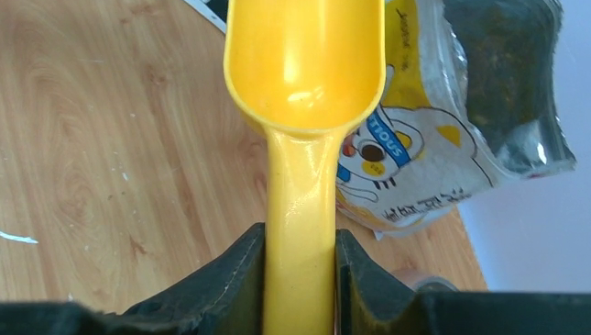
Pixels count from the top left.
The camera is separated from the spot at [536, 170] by 29.7 centimetres.
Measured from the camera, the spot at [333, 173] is 12.7 centimetres away.
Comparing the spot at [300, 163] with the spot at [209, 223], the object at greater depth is the spot at [209, 223].
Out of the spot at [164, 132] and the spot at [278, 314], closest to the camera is the spot at [278, 314].
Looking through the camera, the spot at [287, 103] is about 15.6 centimetres away.
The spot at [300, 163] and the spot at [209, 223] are 33.9 centimetres apart.
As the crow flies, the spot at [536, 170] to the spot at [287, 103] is 24.0 centimetres.
